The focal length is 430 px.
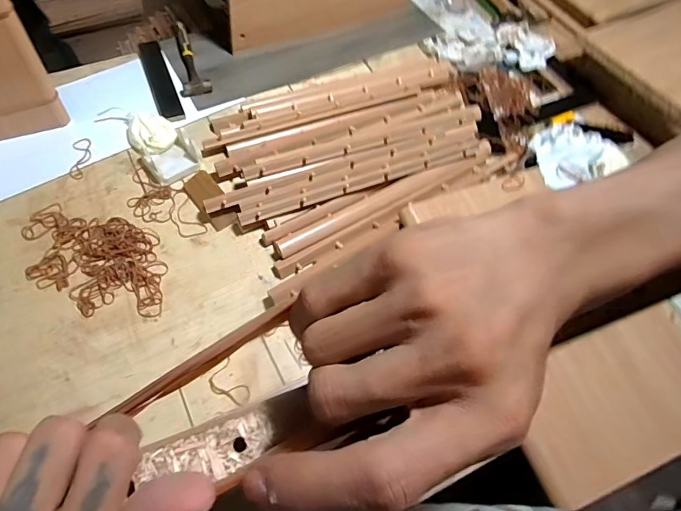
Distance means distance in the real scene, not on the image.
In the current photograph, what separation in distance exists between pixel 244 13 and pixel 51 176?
631 mm

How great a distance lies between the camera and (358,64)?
124.1 cm

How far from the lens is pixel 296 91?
113.2cm

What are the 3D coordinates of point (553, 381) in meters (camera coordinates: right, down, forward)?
(0.368, 0.221, 0.810)

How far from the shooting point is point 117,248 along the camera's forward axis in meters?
0.824

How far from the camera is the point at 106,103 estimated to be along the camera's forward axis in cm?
100.2

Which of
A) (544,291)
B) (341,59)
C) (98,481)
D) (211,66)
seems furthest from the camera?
(341,59)

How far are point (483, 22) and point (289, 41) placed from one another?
2.119 ft

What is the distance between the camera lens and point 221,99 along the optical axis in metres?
1.132

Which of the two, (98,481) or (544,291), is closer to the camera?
(98,481)

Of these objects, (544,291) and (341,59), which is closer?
(544,291)

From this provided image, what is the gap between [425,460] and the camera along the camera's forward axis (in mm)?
125

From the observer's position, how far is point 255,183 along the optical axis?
0.900m

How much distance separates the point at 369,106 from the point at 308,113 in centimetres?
15.9

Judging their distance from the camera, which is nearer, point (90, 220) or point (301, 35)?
point (90, 220)

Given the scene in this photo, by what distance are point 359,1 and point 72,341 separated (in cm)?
115.4

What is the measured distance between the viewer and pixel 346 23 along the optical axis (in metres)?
1.258

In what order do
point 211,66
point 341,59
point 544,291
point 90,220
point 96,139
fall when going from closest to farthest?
point 544,291 → point 90,220 → point 96,139 → point 211,66 → point 341,59

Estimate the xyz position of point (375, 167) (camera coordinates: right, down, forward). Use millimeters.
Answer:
(71, -195, 971)

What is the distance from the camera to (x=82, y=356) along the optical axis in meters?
0.728

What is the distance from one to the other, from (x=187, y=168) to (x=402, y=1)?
0.848 meters

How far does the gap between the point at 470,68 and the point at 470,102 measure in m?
0.126

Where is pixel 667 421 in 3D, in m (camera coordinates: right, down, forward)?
(0.554, 0.285, 0.819)
